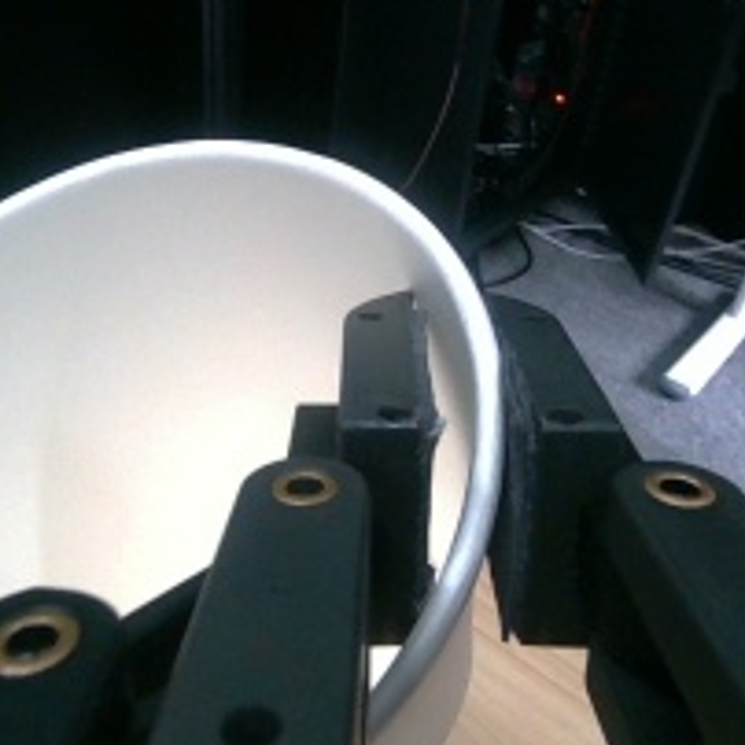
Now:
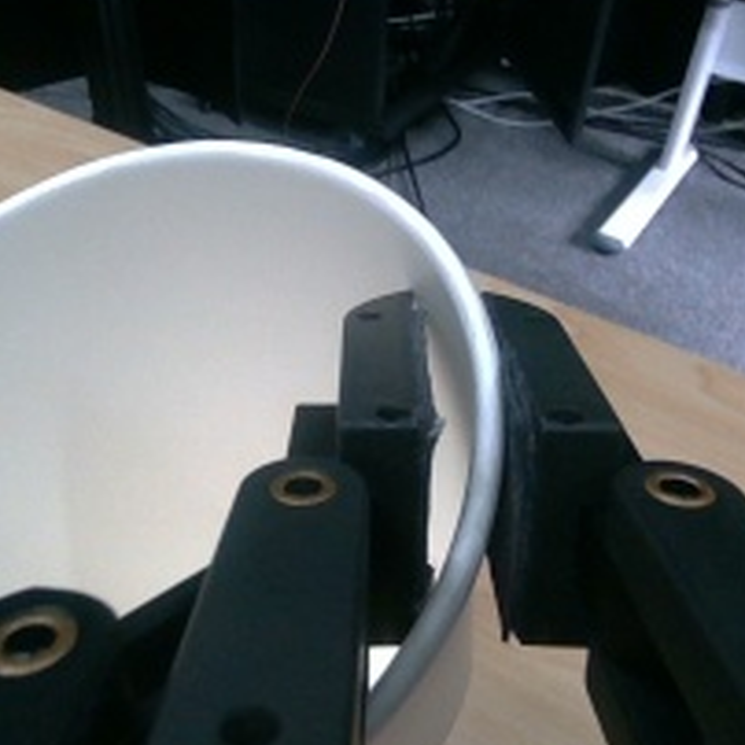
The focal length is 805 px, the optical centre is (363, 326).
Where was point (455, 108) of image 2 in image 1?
[529, 233]
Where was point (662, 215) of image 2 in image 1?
[731, 364]
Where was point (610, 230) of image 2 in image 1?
[677, 374]
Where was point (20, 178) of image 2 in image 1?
hidden
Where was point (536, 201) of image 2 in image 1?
[604, 335]
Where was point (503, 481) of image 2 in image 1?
on the gripper
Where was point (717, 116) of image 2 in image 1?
out of view
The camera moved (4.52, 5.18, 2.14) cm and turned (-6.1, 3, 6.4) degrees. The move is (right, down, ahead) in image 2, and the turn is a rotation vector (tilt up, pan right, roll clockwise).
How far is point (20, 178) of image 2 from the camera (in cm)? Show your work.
In image 1: hidden, so can't triangulate
Depth by eye ≈ 52.8 cm
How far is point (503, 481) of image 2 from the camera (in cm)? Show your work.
In image 1: it moves with the camera, so can't triangulate
Depth by eye ≈ 8.3 cm
